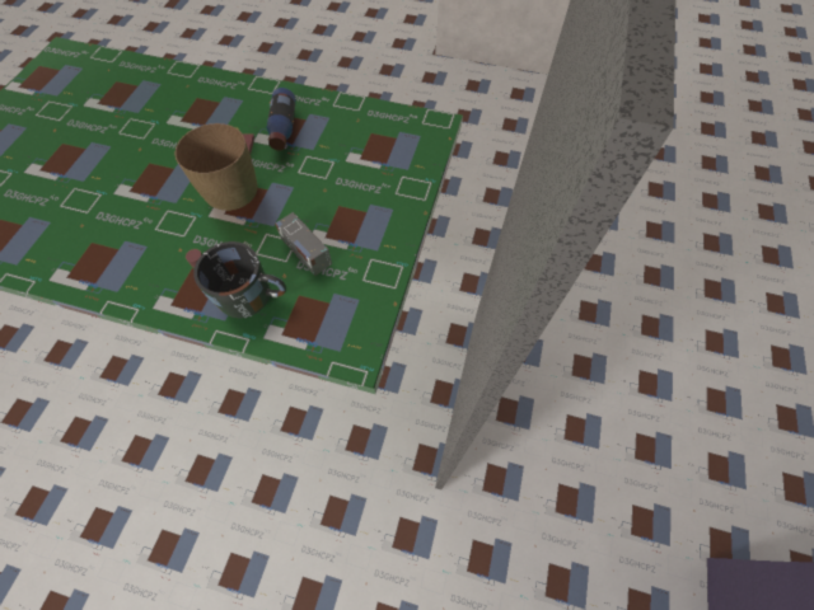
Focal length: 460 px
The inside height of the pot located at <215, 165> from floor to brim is 9 cm.
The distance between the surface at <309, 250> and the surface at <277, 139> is 25 cm.
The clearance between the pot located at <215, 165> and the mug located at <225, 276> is 12 cm.
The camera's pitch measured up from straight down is 28 degrees.
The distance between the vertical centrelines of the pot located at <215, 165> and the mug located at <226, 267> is 21 cm.
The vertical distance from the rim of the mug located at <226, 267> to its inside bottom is 7 cm.
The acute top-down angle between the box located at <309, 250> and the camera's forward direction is 41 degrees.
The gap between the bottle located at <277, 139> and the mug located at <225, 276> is 25 cm.
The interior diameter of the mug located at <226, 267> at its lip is 8 cm.
